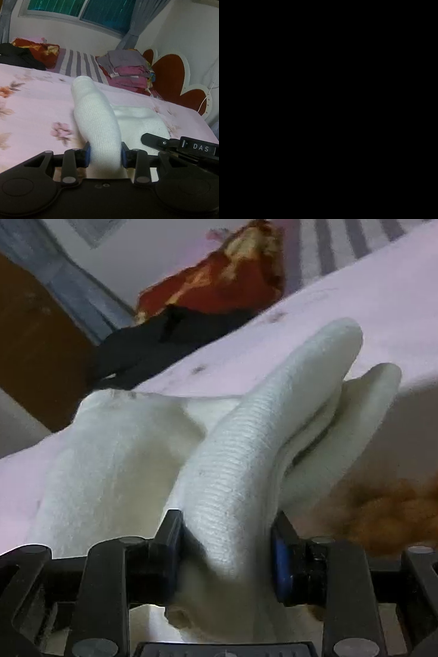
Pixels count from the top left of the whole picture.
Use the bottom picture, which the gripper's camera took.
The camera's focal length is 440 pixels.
| farther object (the sock @ (x=256, y=453) | point (x=271, y=268)) | Point (x=271, y=268). |
| closest to lens, point (x=241, y=356) or point (x=53, y=350) | Point (x=241, y=356). |
| proximity winner point (x=247, y=254) vs point (x=48, y=317) | Point (x=247, y=254). |
| camera range to point (x=100, y=276) | 1.91 m. |
| point (x=71, y=279) distance from lens | 1.83 m. |
| point-to-point distance point (x=241, y=356)–the sock @ (x=256, y=453) | 0.32 m. |
